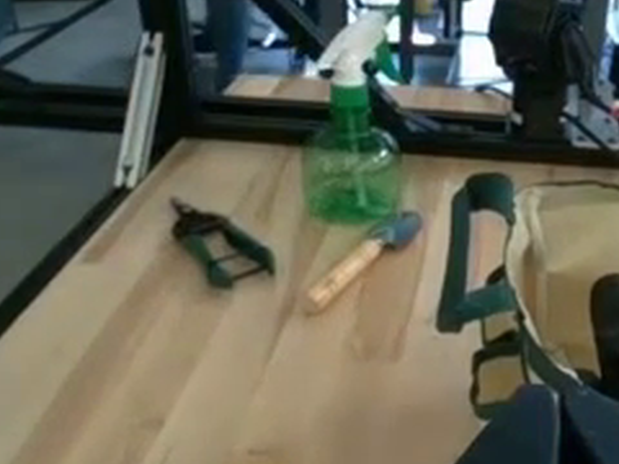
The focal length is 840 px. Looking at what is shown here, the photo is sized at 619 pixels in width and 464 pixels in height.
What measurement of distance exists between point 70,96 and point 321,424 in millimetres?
573

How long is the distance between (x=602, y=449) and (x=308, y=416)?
45.4 cm

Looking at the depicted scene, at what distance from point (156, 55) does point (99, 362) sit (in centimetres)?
36.3

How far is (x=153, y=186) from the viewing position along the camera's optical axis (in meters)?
0.806

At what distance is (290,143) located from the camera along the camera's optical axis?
0.875m

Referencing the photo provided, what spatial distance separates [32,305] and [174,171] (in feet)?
0.734

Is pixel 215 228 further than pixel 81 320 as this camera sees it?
Yes

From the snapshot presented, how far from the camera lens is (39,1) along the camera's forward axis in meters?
4.220

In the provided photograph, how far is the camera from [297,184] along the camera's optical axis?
2.623 feet

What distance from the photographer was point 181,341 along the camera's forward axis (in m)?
0.600

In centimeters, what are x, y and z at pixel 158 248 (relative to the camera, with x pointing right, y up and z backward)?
(-11.5, -1.5, -70.9)

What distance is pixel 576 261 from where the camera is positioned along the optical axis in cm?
48.9

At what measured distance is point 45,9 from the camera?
4.182 meters

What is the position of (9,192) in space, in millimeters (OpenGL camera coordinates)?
(-888, 114, -2810)

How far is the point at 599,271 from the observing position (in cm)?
49.0

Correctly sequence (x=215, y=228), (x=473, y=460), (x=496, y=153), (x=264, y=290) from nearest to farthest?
1. (x=473, y=460)
2. (x=264, y=290)
3. (x=215, y=228)
4. (x=496, y=153)

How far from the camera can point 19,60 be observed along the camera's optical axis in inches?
142.68

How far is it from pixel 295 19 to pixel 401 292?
0.310 m

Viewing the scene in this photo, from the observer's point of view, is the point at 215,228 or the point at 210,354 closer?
the point at 210,354

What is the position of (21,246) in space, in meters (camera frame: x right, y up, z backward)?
(-0.767, -0.046, -2.519)

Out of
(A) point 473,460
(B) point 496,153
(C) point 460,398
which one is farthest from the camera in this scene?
(B) point 496,153

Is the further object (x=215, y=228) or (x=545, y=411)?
(x=215, y=228)

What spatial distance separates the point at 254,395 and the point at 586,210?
0.239m
